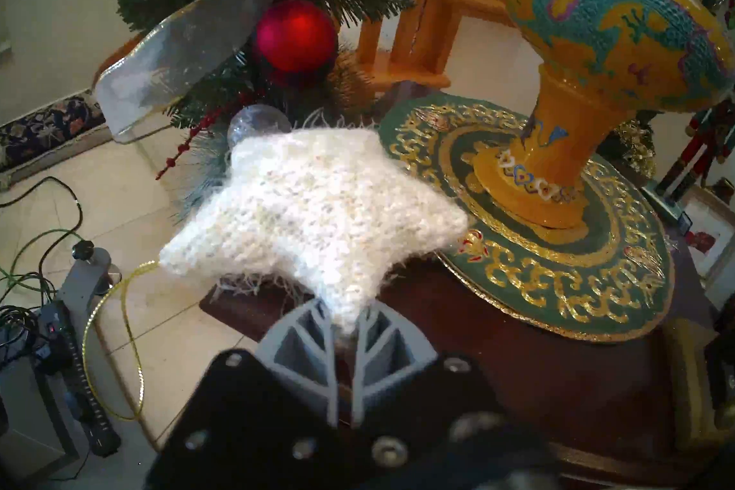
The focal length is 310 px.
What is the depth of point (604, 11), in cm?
10.2
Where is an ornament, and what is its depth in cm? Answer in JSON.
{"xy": [296, 36], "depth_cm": 25.0}
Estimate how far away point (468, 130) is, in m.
0.271
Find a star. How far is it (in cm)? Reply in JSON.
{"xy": [313, 206], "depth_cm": 12.3}
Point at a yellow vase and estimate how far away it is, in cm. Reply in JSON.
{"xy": [624, 38], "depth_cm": 10.2}
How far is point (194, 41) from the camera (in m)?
0.239
